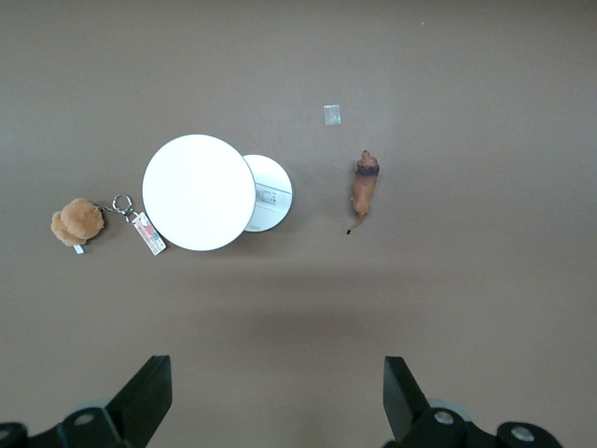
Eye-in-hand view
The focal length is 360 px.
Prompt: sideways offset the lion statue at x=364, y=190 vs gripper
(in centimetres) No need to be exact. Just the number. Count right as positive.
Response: 10

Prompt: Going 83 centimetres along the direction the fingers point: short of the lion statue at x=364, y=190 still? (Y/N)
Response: N

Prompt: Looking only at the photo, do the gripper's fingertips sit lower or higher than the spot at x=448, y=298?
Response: lower

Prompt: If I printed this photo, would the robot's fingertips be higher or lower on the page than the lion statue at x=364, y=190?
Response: lower

